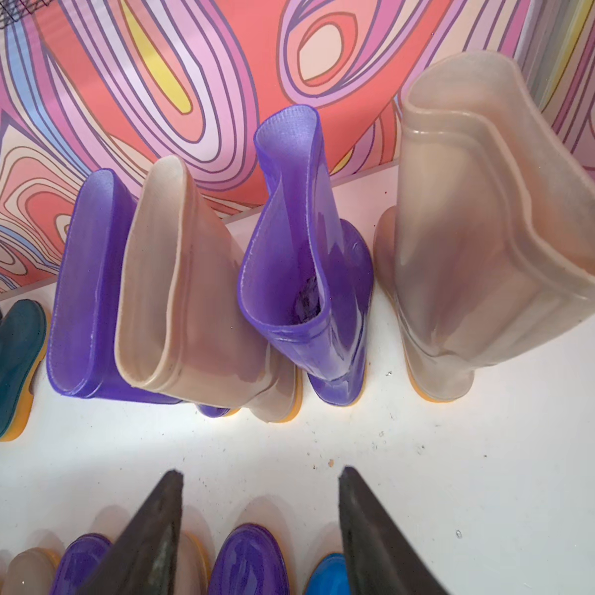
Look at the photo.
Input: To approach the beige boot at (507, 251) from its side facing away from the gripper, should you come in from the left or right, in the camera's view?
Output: right
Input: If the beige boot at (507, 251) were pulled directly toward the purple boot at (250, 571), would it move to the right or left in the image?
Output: left
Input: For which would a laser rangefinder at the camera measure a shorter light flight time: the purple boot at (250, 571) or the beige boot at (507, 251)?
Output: the beige boot
